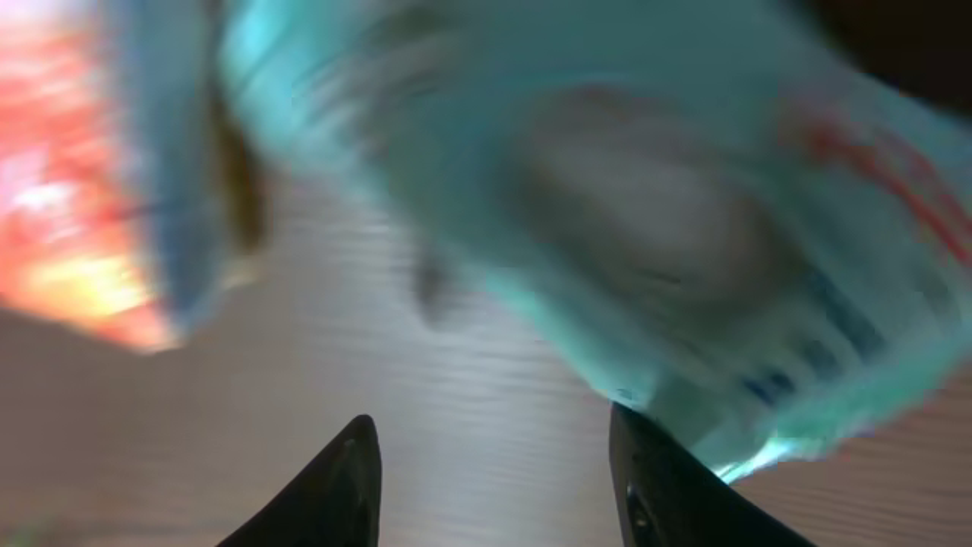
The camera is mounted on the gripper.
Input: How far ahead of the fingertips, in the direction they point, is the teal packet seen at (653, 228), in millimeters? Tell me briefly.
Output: 18 mm.
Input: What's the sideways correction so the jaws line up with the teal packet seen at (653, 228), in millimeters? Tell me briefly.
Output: Estimate: 33 mm to the right.
